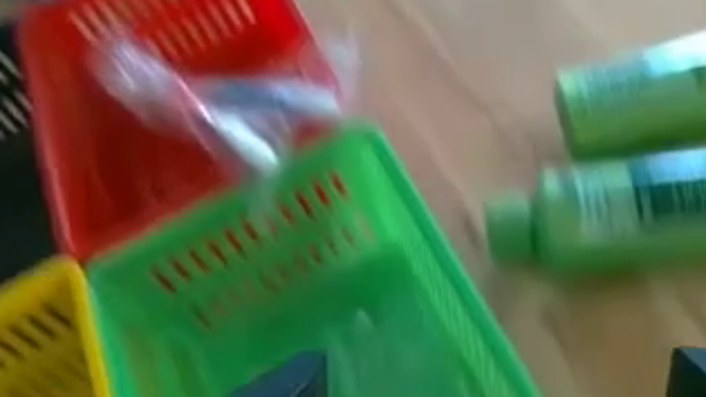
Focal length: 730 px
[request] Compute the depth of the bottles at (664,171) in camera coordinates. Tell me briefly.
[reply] The bottles at (664,171) has a depth from the camera of 241 millimeters.
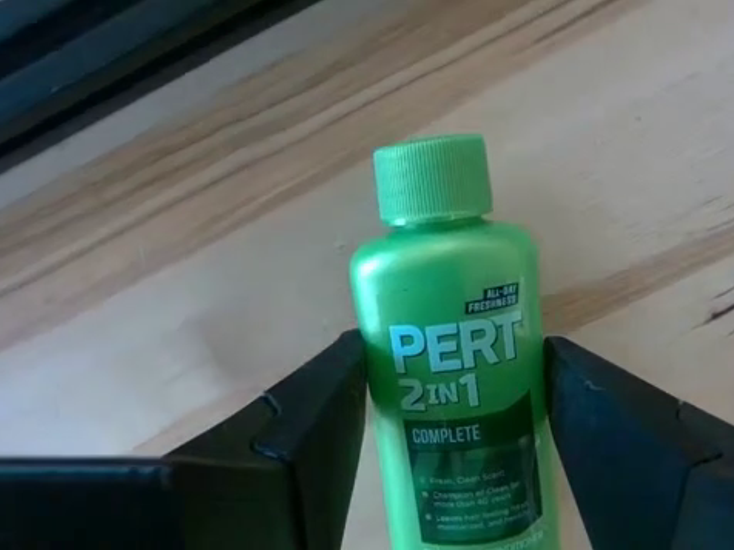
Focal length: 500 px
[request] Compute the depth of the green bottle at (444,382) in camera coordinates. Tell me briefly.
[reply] The green bottle at (444,382) has a depth from the camera of 89 millimeters.
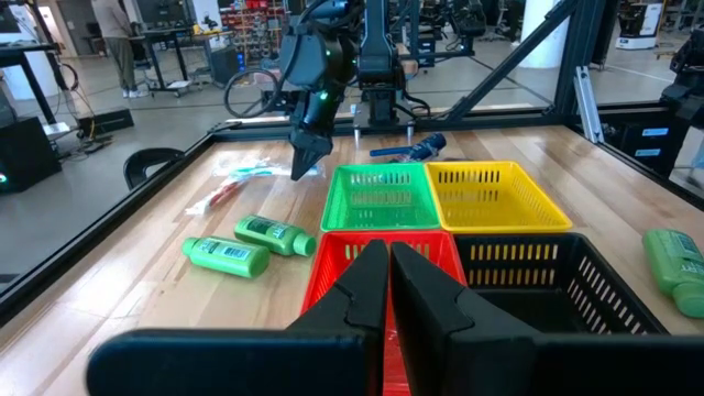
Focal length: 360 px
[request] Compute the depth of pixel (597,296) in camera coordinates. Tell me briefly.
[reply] Pixel (597,296) has a depth from the camera of 271 millimeters.
